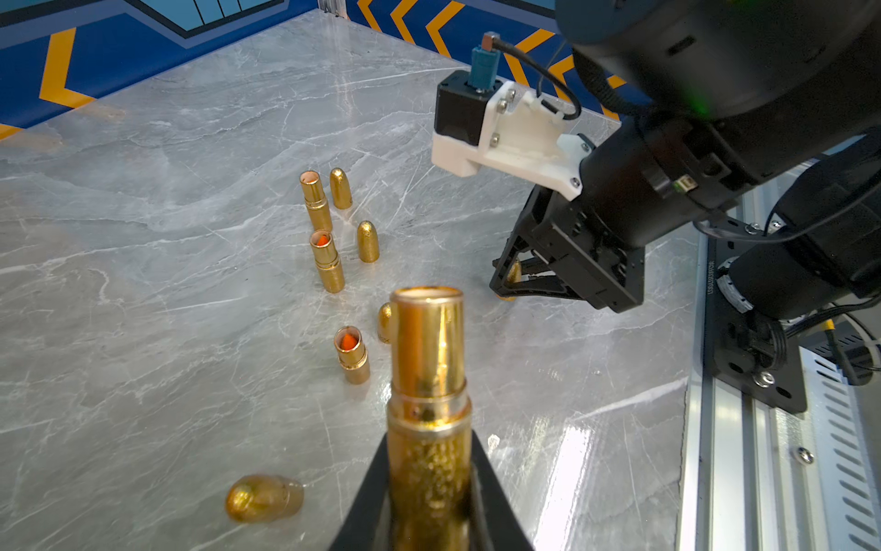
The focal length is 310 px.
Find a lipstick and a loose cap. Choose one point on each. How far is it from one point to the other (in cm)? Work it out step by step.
Lipstick: at (427, 382), depth ≈ 6.3 cm
Loose cap: at (368, 241), depth ≈ 27.1 cm
Offset across the image ≈ 7.0 cm
Depth offset = 27.1 - 6.3 = 20.8 cm
Distance = √(offset across the image² + depth offset²) = √(7.0² + 20.8²) = 21.9 cm
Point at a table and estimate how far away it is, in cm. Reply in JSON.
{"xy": [143, 285], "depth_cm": 25.7}
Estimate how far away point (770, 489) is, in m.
0.216
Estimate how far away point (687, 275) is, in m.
0.312
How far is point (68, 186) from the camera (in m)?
0.308
